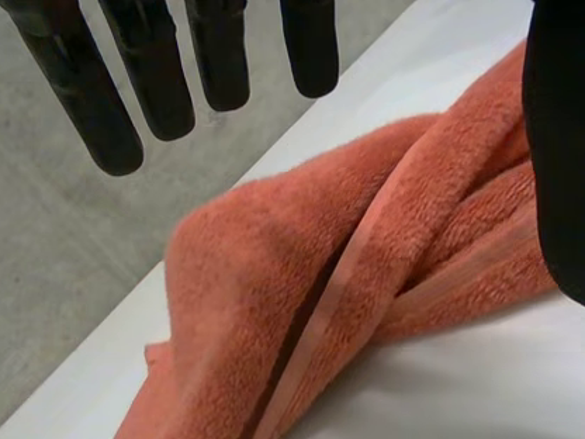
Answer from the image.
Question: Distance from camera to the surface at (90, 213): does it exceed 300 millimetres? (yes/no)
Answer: yes

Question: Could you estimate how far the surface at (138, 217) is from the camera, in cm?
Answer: 61.3

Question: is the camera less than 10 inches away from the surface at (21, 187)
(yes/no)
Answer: no

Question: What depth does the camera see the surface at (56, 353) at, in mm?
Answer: 552

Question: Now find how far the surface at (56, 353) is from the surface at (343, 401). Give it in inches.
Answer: 16.7

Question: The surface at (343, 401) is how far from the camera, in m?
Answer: 0.220

